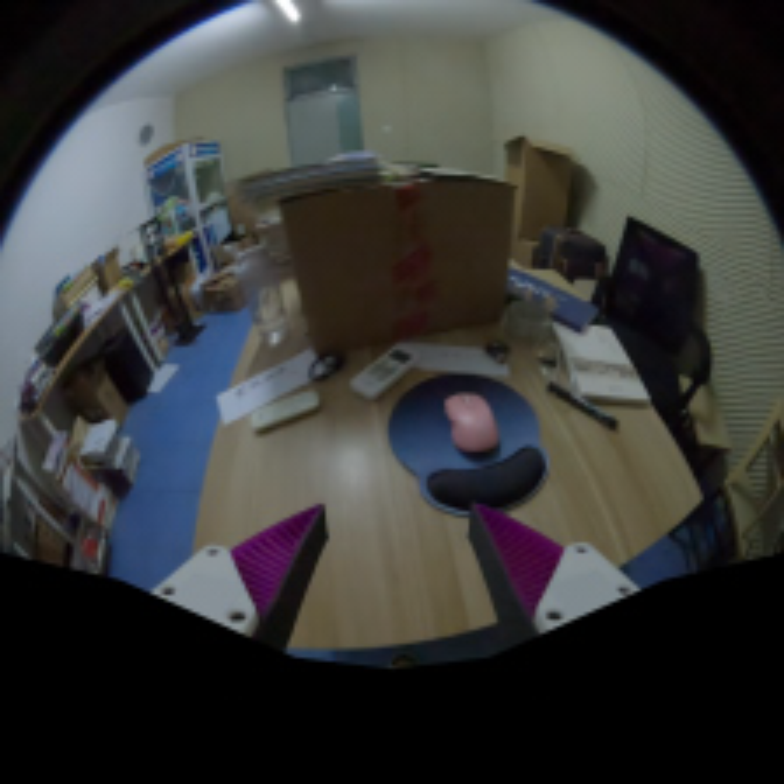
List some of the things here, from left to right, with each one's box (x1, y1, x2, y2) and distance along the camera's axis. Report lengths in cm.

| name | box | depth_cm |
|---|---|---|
| white paper sheet | [147, 364, 178, 392] | 186.8 |
| cardboard box | [203, 270, 245, 312] | 230.7 |
| white paper sheet | [217, 350, 315, 424] | 55.8 |
| white remote control | [252, 392, 318, 434] | 47.5 |
| clear glass cup | [252, 284, 287, 346] | 59.9 |
| cardboard box | [280, 175, 514, 354] | 48.7 |
| white remote control | [350, 346, 416, 399] | 52.9 |
| blue mouse pad | [388, 374, 550, 514] | 44.4 |
| white paper sheet | [399, 343, 511, 378] | 57.1 |
| pink computer mouse | [444, 392, 500, 452] | 39.3 |
| cardboard box | [504, 136, 574, 248] | 148.4 |
| clear glass cup | [504, 298, 560, 382] | 55.9 |
| blue book | [508, 270, 598, 332] | 62.1 |
| cardboard box | [511, 238, 539, 270] | 191.5 |
| open notebook | [553, 326, 651, 402] | 49.1 |

